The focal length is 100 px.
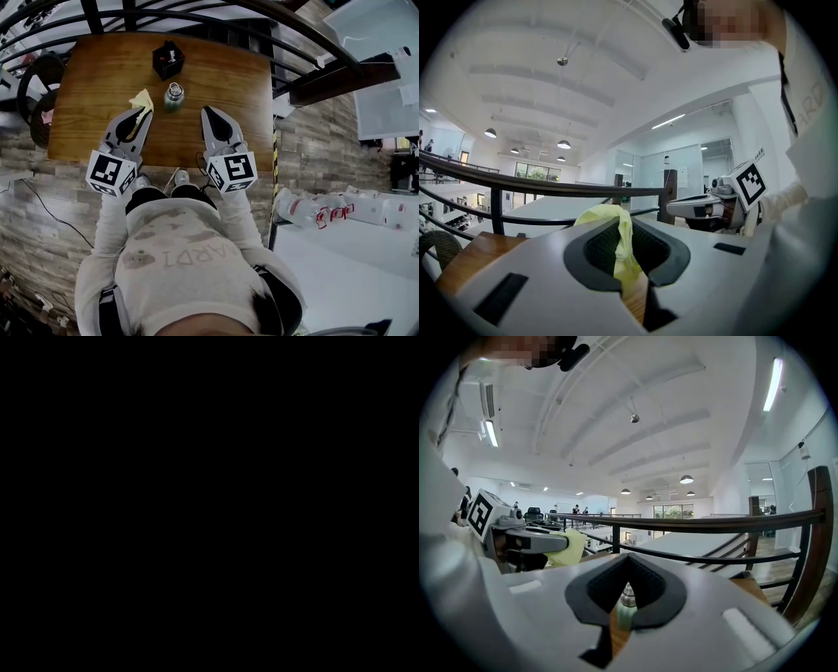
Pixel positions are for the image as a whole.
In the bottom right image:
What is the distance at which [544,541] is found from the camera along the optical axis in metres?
0.122

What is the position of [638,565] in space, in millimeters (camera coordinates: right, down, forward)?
(11, 58, 86)

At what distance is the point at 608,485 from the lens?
18.370ft

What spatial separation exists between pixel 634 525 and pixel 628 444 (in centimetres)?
354.7

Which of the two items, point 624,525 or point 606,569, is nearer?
point 606,569

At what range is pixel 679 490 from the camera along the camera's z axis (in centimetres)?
590.5

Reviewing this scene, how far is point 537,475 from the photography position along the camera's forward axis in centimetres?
345.7

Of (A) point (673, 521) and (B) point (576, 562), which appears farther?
(A) point (673, 521)

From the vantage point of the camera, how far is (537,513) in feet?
6.728

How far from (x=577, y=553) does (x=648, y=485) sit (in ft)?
21.415

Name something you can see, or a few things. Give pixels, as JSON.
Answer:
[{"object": "bottle", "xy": [626, 607]}]

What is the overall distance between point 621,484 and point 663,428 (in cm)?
392.9

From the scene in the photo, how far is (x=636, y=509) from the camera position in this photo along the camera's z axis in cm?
631.1

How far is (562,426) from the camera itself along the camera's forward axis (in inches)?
88.95

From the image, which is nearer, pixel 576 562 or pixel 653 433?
pixel 576 562

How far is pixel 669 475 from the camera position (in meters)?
5.167

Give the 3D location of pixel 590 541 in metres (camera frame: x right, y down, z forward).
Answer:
(-1.719, 1.703, 4.254)

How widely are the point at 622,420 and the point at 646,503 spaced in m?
4.913
